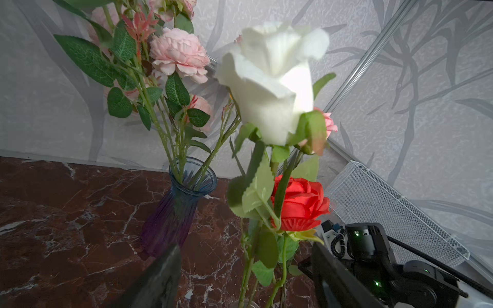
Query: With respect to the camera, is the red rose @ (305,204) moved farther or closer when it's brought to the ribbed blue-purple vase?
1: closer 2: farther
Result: 2
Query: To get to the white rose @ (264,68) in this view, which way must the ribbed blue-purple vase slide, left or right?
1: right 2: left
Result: 1
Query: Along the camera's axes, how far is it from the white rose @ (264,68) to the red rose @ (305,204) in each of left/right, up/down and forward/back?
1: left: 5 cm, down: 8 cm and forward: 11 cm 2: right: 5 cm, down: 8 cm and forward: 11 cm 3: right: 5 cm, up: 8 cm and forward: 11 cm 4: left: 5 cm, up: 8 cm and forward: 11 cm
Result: 2
